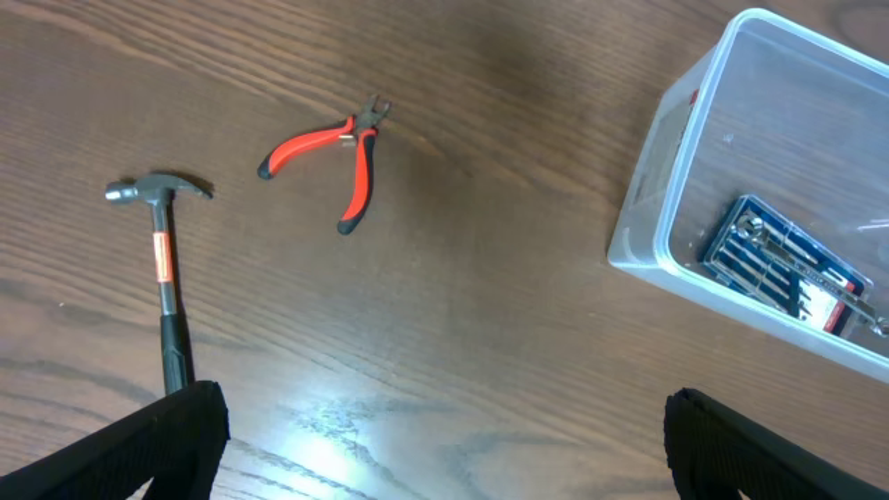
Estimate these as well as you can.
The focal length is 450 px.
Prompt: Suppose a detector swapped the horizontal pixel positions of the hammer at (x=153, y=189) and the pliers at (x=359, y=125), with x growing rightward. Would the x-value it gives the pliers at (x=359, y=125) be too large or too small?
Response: too small

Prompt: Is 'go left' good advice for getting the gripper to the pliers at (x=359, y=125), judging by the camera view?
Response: yes

